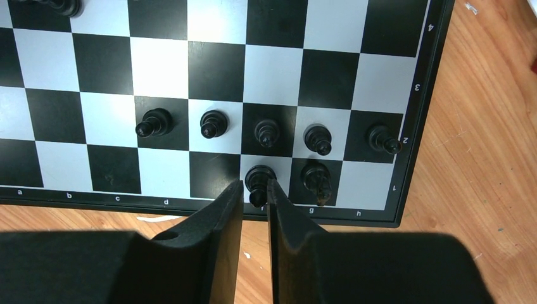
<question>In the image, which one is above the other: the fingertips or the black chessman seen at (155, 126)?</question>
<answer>the black chessman seen at (155, 126)</answer>
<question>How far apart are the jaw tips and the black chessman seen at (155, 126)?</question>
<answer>6.4 cm</answer>
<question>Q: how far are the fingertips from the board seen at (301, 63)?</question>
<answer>7.2 cm</answer>
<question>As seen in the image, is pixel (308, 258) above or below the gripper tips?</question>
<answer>below</answer>
